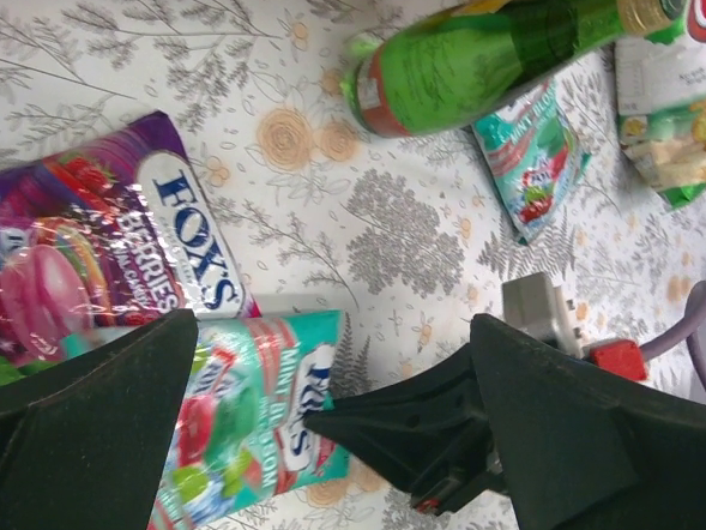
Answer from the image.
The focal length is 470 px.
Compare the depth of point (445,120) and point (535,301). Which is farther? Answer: Point (445,120)
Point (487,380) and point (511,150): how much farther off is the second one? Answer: 25 centimetres
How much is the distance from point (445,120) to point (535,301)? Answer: 12 centimetres
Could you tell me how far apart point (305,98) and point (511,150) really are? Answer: 18 centimetres
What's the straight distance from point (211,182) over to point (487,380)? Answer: 20 centimetres
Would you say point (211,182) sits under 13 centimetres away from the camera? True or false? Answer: False
